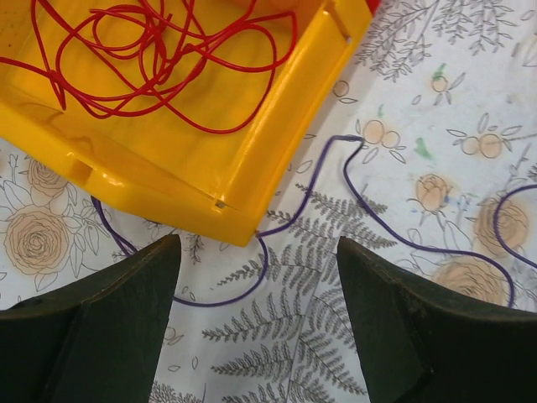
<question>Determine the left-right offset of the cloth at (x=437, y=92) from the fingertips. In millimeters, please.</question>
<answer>94 mm to the right</answer>
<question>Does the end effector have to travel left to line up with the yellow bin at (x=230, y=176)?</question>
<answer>Yes</answer>
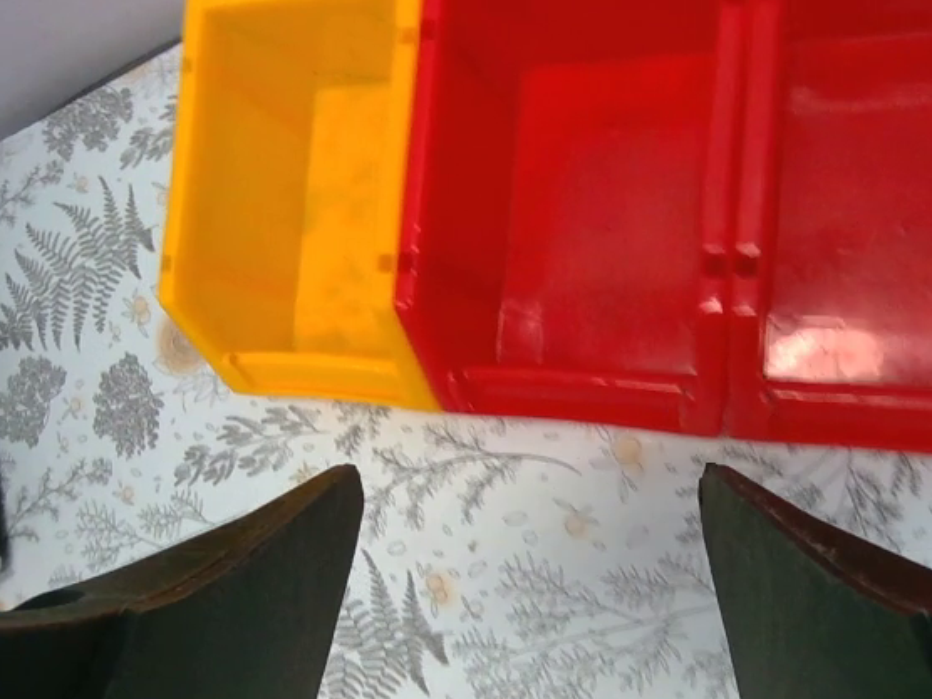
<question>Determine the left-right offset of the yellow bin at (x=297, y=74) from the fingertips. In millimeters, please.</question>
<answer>121 mm to the left</answer>
